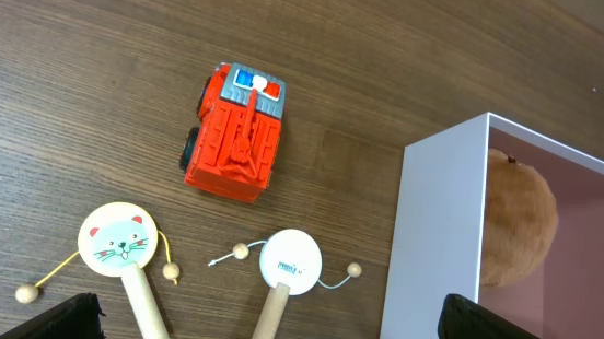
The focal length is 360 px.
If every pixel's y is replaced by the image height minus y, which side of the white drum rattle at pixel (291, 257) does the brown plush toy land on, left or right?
right
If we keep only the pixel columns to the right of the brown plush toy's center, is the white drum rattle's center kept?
no
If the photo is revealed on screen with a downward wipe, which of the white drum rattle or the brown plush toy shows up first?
the brown plush toy
